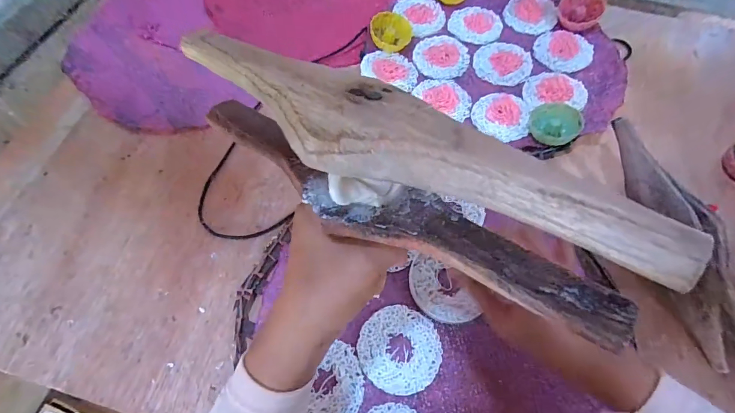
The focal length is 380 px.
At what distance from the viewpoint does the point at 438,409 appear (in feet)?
1.164

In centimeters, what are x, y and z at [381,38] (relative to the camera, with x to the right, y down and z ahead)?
(2.0, -24.3, 54.1)

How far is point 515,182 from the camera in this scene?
14.1cm

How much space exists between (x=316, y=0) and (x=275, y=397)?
0.571 meters

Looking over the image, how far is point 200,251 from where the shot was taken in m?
0.416

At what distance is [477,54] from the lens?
1.760ft

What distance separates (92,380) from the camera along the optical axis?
1.174ft

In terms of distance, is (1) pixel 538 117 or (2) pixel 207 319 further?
(1) pixel 538 117

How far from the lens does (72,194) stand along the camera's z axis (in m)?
0.437

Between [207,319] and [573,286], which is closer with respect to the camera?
[573,286]

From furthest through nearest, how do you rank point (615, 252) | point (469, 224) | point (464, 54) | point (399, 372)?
1. point (464, 54)
2. point (399, 372)
3. point (469, 224)
4. point (615, 252)

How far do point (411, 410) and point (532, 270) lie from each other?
243mm

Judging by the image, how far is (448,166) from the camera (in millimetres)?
149

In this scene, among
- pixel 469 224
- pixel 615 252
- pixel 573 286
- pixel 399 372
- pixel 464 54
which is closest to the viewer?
pixel 615 252

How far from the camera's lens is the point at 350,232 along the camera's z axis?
19.5 cm

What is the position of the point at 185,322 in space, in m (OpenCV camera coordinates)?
(-0.187, 0.118, 0.385)

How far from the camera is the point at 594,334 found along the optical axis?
0.151 meters

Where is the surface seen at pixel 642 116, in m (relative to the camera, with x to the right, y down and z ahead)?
(0.380, -0.125, 0.519)

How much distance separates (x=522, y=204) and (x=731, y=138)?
579 mm

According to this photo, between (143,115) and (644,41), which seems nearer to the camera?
(143,115)

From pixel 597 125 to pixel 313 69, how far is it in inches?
16.70

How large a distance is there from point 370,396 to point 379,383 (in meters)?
0.015

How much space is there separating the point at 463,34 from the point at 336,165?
0.483 meters
